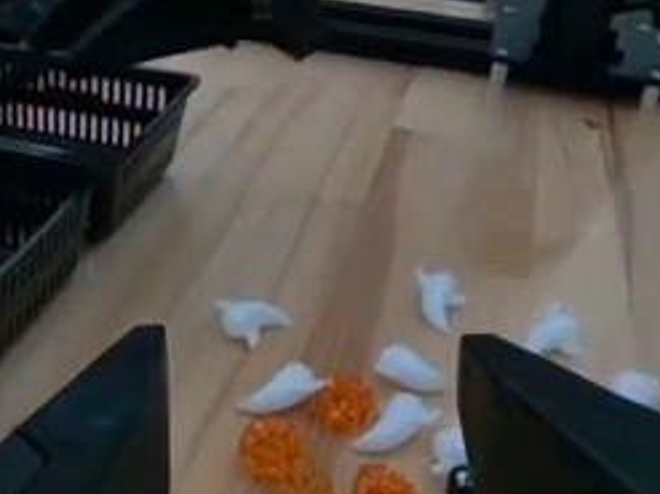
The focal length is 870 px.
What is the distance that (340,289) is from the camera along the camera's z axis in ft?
1.309

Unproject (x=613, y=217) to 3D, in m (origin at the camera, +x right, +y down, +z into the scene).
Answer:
(0.151, -0.016, 0.475)

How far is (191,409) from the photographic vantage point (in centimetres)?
32.6

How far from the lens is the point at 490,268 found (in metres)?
0.424

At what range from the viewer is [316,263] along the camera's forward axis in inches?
16.40

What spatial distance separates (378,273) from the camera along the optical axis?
0.412 m

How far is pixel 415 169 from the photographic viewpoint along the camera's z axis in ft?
1.660

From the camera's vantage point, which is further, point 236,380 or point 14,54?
point 14,54

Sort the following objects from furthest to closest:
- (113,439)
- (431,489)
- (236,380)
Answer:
(236,380) → (431,489) → (113,439)

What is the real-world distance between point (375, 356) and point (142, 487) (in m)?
0.282

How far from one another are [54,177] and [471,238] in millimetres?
207

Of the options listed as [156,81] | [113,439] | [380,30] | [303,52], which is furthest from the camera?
[380,30]

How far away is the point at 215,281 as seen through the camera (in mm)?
397

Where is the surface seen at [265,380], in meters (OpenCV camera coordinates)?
(-0.026, 0.053, 0.343)

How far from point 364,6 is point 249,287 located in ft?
1.247

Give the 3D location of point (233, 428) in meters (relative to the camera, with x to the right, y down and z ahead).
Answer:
(-0.036, 0.067, 0.319)

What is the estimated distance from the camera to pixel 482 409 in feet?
0.329

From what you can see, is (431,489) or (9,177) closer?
(431,489)

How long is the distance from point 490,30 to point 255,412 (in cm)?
43.1

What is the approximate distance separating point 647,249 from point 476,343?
0.371 m

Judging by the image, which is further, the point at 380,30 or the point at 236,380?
the point at 380,30

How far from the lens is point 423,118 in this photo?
1.857 ft

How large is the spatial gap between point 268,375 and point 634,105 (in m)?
0.386
